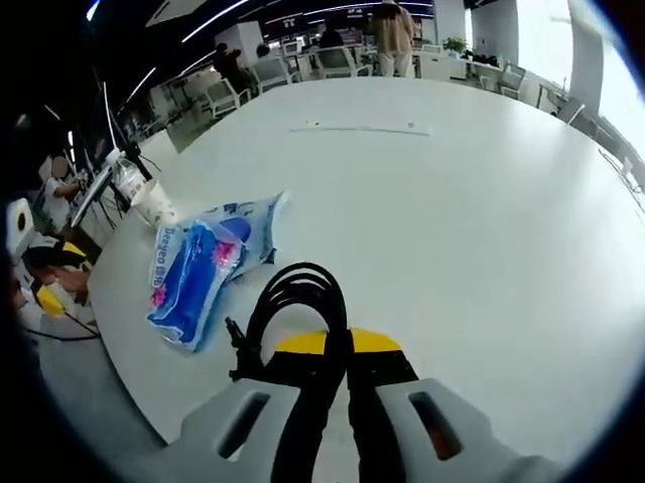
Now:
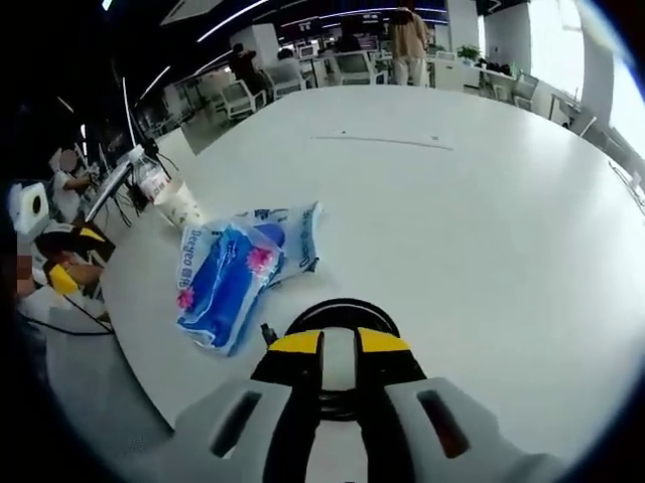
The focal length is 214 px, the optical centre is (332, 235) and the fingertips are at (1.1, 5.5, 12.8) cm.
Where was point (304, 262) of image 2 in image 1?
[264, 253]
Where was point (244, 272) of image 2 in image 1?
[208, 266]
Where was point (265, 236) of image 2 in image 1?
[228, 230]
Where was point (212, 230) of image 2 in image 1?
[183, 228]
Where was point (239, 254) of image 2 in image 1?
[204, 249]
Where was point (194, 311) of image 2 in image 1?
[163, 307]
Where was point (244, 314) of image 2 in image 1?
[208, 308]
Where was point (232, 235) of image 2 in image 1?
[196, 231]
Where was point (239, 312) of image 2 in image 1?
[203, 306]
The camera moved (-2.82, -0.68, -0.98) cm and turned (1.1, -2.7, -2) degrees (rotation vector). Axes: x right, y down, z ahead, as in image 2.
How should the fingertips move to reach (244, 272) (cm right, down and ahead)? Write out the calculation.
In image 1: (208, 266)
Lens distortion: too large to triangulate
Depth ≈ 20.4 cm
Right of the camera ≈ -9.1 cm
Down from the camera ≈ 3.8 cm
From the fingertips = (right, down, depth) - fingertips = (-9.1, 3.8, 20.4) - (1.1, 5.5, 12.8) = (-10.2, -1.7, 7.6) cm
Would closing now pinch that exact spot? no
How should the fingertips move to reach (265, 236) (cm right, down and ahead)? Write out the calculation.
In image 1: (228, 230)
Lens distortion: too large to triangulate
Depth ≈ 21.9 cm
Right of the camera ≈ -7.1 cm
Down from the camera ≈ 0.1 cm
From the fingertips = (right, down, depth) - fingertips = (-7.1, 0.1, 21.9) - (1.1, 5.5, 12.8) = (-8.2, -5.4, 9.1) cm
Would closing now pinch that exact spot? no
